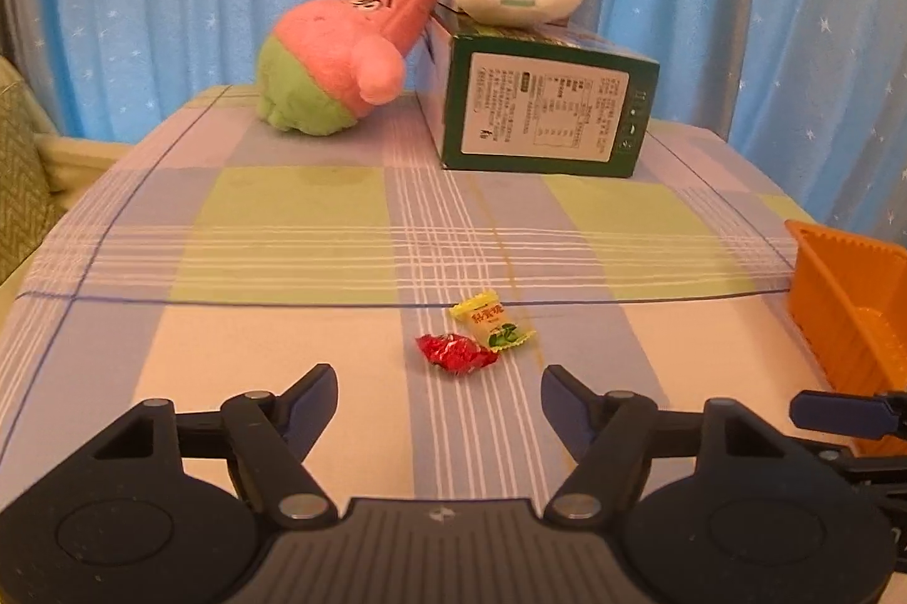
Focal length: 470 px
Scrolling through this picture from its lower end, which of the pink-green plush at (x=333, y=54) or the red candy at (x=458, y=353) do you come across first?
the red candy
If you spun the picture half a turn, which of the red candy at (x=458, y=353) or the pink-green plush would sit lower in the frame?
the pink-green plush
With +z pointing forward from the camera, does the red candy at (x=458, y=353) have the greater z coordinate compared with the pink-green plush?
no
